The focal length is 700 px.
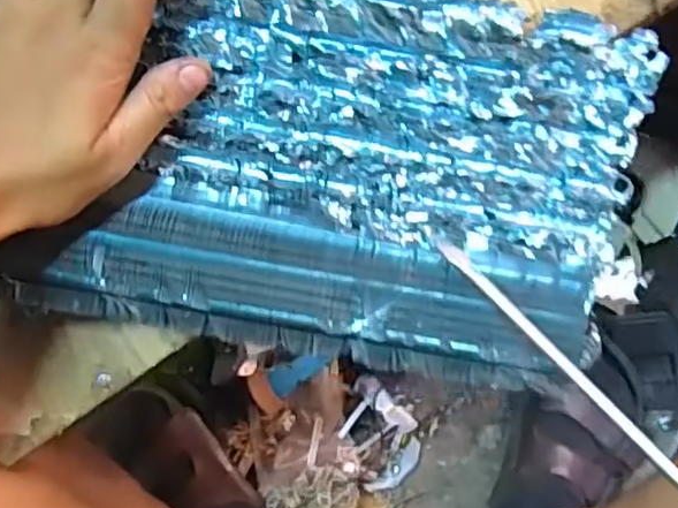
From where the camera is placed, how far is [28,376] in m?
0.360

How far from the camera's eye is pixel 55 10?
0.912ft

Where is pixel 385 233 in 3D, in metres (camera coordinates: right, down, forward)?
(0.021, -0.010, 0.311)

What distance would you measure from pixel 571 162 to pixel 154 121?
0.182 m

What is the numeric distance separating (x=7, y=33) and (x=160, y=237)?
102 mm

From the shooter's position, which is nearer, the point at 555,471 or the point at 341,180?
the point at 341,180

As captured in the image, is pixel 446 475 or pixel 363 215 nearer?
pixel 363 215

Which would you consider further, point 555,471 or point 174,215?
point 555,471

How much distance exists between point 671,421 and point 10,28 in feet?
1.969

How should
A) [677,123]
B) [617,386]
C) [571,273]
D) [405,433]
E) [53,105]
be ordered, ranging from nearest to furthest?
1. [53,105]
2. [571,273]
3. [677,123]
4. [617,386]
5. [405,433]

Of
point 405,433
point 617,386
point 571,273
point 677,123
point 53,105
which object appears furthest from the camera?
point 405,433

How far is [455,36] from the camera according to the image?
293mm

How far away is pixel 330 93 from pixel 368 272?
0.268 feet

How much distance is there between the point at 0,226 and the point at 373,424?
0.439m

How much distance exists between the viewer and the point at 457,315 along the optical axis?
12.31 inches

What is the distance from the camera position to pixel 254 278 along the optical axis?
0.314m

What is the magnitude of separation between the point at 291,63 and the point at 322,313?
111 mm

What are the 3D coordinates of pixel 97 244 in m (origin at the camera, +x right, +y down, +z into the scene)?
(-0.106, -0.005, 0.315)

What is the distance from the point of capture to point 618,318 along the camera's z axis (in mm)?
598

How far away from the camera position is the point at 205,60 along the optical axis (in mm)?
299

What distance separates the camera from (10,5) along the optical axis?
0.916 ft

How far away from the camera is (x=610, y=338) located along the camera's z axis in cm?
60.8

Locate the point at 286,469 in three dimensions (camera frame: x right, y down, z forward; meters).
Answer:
(-0.047, 0.194, 0.658)
